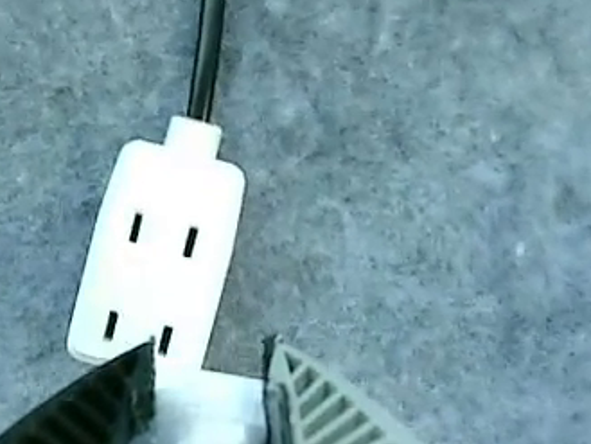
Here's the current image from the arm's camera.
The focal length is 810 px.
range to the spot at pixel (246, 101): 19 cm
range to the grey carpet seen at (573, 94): 19 cm
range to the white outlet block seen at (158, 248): 17 cm
